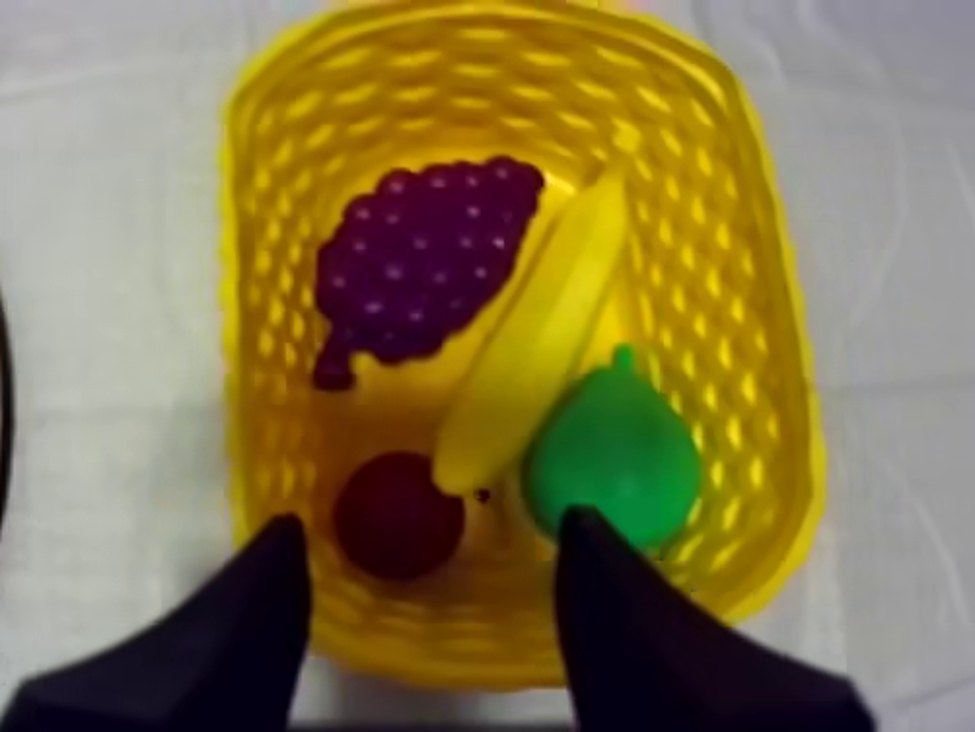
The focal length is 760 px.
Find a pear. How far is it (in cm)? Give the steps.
Pixel: (615, 458)
Edge pixels: (558, 402), (665, 546)
Span in pixels = √((665 - 558)² + (546 - 402)²) = 179 px
Actual span ≈ 6.6 cm
Depth = focal length · actual span / span in pixels = 760 · 6.6 / 179 = 28.0 cm
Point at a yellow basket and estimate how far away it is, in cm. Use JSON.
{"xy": [259, 292], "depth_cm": 23.0}
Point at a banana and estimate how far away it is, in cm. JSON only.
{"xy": [538, 331], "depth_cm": 28.6}
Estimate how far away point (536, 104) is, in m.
0.296
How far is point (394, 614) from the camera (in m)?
0.242
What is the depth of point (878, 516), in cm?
32.4
